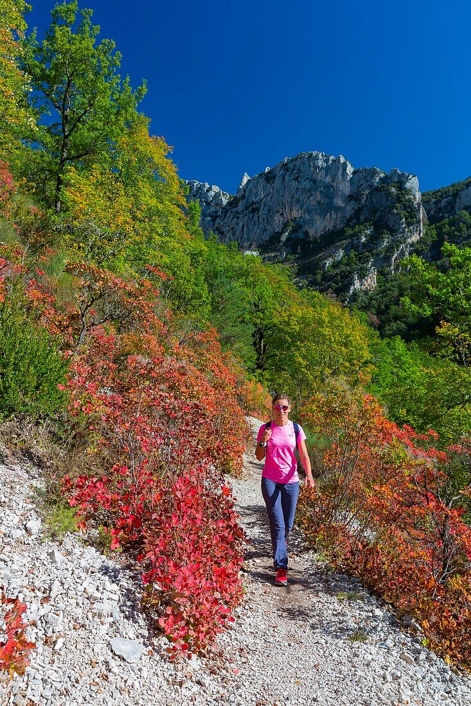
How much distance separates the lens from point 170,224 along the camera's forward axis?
47.9 feet

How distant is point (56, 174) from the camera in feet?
45.9

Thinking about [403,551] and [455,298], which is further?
[455,298]

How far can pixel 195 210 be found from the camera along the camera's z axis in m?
28.8

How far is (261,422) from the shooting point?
48.7ft

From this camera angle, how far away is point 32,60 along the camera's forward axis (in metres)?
13.1

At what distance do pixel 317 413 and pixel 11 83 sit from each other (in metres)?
11.7

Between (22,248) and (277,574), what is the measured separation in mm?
8053

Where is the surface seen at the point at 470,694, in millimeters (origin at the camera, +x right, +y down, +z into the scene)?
(2014, 2930, 3123)

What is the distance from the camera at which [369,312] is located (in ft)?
198

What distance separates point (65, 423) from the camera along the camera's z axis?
14.3ft

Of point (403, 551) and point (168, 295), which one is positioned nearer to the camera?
point (403, 551)

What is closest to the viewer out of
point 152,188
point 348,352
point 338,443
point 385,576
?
point 385,576

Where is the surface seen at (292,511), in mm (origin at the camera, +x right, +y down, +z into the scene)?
(661, 1851, 4262)

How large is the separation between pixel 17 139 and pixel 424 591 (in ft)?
57.8

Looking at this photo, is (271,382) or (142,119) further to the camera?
(271,382)

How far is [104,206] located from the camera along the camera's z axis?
9656 millimetres

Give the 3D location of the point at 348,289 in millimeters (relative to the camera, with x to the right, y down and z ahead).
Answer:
(20774, -11626, 67000)

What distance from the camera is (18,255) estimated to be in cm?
755

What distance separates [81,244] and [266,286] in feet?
68.9

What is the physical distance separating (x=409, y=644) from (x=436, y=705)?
0.57m

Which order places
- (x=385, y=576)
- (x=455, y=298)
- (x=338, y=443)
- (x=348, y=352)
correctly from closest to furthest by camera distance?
1. (x=385, y=576)
2. (x=338, y=443)
3. (x=455, y=298)
4. (x=348, y=352)

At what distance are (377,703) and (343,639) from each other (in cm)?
62
